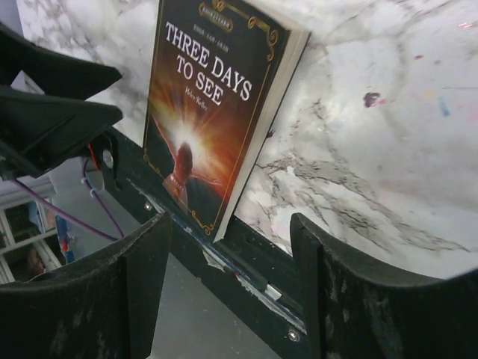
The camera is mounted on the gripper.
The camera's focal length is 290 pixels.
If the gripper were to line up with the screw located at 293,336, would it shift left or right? Right
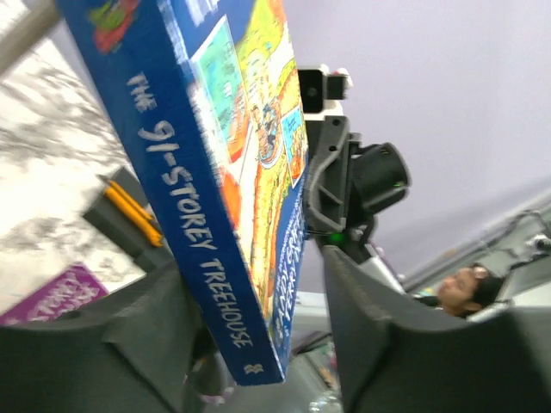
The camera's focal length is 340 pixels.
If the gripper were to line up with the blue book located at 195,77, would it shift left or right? Left
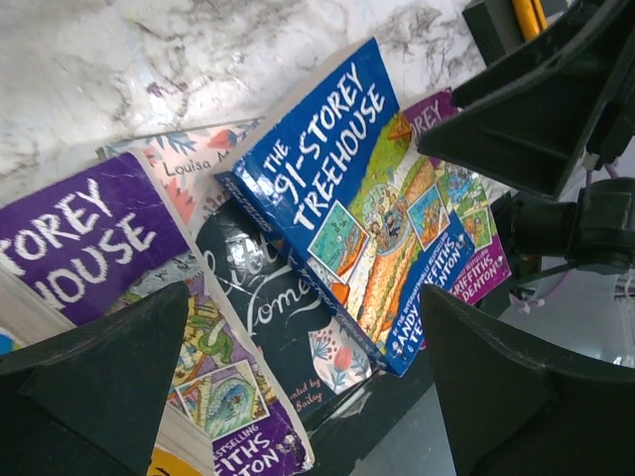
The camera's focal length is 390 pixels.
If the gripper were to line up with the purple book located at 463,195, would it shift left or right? Right
